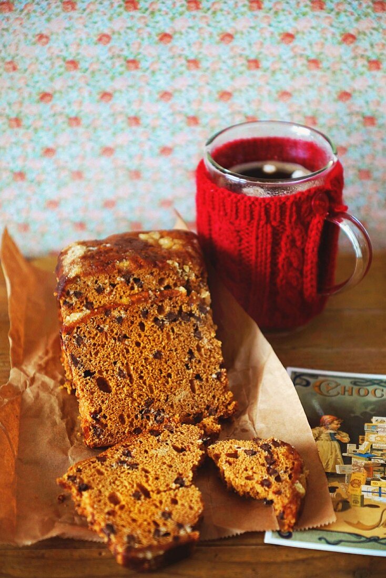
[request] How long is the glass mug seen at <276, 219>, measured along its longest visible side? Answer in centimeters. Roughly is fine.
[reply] It's 14 cm long.
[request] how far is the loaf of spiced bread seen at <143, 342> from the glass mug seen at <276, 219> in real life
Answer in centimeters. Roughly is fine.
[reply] I'd say 12 cm.
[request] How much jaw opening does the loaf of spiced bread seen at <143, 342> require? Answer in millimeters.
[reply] 95 mm, roughly.
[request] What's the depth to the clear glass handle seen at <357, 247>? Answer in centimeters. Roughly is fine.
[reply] It's 59 cm away.
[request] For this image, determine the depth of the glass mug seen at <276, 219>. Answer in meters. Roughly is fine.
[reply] Depth: 0.59 m.
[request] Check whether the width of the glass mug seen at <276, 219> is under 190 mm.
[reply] yes
